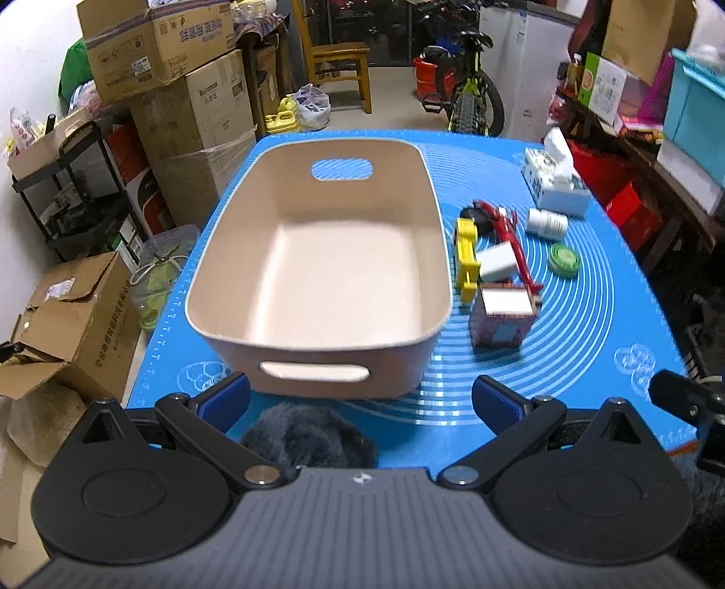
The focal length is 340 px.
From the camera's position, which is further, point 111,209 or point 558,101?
point 558,101

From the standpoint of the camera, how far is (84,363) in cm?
61.6

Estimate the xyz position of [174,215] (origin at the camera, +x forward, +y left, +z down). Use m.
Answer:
(1.093, 0.708, -0.301)

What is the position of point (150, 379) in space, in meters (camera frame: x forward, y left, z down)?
(0.317, 0.240, 0.094)

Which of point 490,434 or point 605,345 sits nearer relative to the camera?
point 490,434

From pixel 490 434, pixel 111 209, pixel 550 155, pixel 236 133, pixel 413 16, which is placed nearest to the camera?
pixel 490 434

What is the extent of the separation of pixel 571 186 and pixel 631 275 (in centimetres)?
17.0

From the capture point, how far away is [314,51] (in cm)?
166.7

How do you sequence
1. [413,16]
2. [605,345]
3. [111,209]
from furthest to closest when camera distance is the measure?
[413,16]
[111,209]
[605,345]

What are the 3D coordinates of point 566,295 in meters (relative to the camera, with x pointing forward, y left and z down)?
(0.376, -0.256, -0.001)

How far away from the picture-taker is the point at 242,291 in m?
0.344

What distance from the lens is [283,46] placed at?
1.470 m

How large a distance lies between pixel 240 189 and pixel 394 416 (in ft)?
0.925

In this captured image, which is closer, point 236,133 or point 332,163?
point 332,163

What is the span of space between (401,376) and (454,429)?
83 millimetres

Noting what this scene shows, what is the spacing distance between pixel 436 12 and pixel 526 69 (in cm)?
48.5

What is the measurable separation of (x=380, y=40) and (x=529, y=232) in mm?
3092

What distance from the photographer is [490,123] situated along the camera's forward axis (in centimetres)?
146.1

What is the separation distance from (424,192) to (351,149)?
4.95 inches

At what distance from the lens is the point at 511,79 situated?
1260 mm

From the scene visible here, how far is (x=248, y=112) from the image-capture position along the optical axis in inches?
43.87

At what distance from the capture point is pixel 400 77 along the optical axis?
2.506 m

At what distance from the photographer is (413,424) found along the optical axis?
0.286 m
